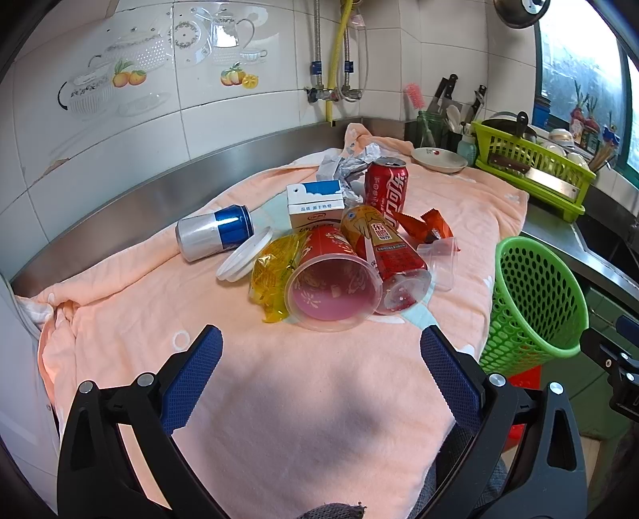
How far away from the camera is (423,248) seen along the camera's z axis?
28.8 centimetres

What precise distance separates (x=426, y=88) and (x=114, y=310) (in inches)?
45.79

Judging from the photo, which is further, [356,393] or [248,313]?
[248,313]

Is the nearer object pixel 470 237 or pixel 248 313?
pixel 248 313

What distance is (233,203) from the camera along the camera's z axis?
0.450m

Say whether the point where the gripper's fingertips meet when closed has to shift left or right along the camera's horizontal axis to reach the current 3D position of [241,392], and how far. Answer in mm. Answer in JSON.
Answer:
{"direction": "left", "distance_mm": 73}

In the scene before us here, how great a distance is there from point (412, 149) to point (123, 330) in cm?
86.8

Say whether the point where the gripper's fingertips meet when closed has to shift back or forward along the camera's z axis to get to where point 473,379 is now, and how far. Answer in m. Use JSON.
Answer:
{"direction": "back", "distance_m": 0.066}

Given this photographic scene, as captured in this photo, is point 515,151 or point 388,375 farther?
point 515,151

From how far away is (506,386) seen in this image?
5.6 cm

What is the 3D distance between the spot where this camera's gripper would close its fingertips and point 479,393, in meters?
0.089

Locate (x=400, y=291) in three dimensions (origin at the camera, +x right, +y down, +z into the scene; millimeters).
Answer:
(79, 33, 238)

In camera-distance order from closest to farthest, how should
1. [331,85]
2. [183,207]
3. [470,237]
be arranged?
[470,237] < [183,207] < [331,85]

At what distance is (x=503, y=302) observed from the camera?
0.988 feet

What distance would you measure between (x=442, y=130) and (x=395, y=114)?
18.1cm

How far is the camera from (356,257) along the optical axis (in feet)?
0.687

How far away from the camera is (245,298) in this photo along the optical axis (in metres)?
0.285

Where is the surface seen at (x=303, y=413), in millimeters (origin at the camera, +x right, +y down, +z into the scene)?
(-16, 132, 179)

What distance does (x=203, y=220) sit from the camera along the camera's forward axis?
31.7 centimetres

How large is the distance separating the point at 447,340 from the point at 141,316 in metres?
0.338

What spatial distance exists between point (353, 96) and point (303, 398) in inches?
30.31

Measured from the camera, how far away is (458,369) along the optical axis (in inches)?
2.86

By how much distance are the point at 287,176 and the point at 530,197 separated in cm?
69.9

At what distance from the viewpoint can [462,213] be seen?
43.4cm

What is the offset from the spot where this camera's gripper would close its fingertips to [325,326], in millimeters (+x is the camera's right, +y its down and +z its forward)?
(4, 36, 121)

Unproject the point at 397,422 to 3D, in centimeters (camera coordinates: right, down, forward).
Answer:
(6.4, 13.9, 16.7)

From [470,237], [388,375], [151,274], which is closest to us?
[388,375]
